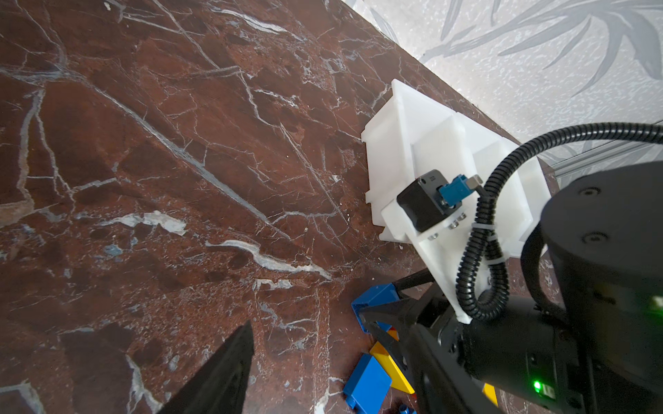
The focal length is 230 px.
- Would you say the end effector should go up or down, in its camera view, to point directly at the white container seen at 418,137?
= up
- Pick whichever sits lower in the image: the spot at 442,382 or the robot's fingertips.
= the spot at 442,382
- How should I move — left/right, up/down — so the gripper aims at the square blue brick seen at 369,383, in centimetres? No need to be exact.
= 4 to the right / 15 down
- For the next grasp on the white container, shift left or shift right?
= right
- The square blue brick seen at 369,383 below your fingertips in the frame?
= yes
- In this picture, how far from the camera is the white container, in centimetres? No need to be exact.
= 38
